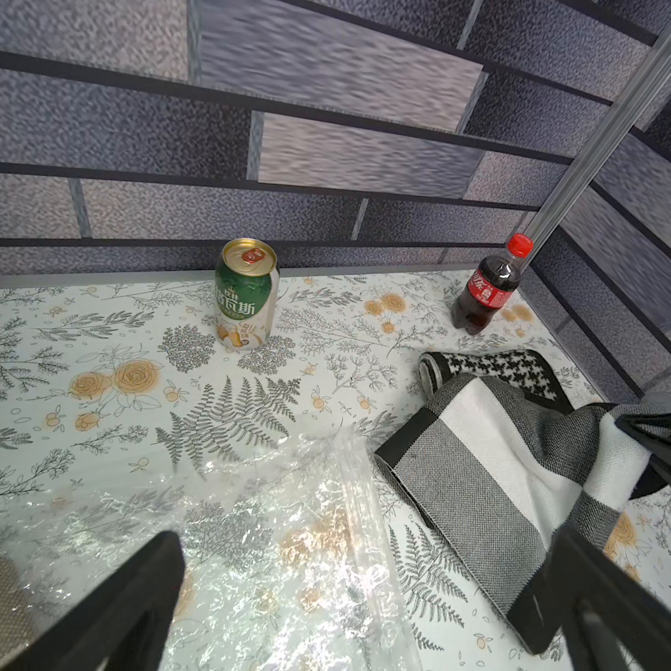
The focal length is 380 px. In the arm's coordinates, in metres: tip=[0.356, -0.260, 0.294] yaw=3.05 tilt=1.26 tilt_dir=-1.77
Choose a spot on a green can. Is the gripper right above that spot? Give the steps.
Green can: pixel (248, 278)
Going straight down, the gripper lands at: (247, 669)
Offset right in the image ≈ -0.066 m
Offset up in the image ≈ 0.267 m
Image right, in the arm's axes = (cos(yaw), sin(yaw)) = (cos(3.05), sin(3.05)) = (-0.996, 0.091)
Image up, in the arm's axes = (-sin(yaw), cos(yaw)) = (-0.091, -0.996)
Move = offset right * image right + offset up * image up = -0.066 * (-0.996, 0.091) + 0.267 * (-0.091, -0.996) = (0.041, -0.272) m
New position = tip + move = (0.356, -0.260) + (0.041, -0.272) = (0.397, -0.532) m
Distance to move = sqrt(0.041^2 + (-0.272)^2) = 0.275 m
Lined up (within 0.02 m)? 0.275 >= 0.02, so no
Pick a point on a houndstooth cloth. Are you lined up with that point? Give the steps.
Houndstooth cloth: pixel (505, 467)
Going straight down, the gripper lands at: (247, 669)
Offset right in the image ≈ 0.233 m
Offset up in the image ≈ 0.157 m
Image right, in the arm's axes = (cos(yaw), sin(yaw)) = (cos(3.05), sin(3.05)) = (-0.996, 0.091)
Image up, in the arm's axes = (-sin(yaw), cos(yaw)) = (-0.091, -0.996)
Move = offset right * image right + offset up * image up = 0.233 * (-0.996, 0.091) + 0.157 * (-0.091, -0.996) = (-0.246, -0.135) m
New position = tip + move = (0.356, -0.260) + (-0.246, -0.135) = (0.110, -0.395) m
Distance to move = sqrt((-0.246)^2 + (-0.135)^2) = 0.281 m
Lined up (within 0.02 m)? 0.281 >= 0.02, so no
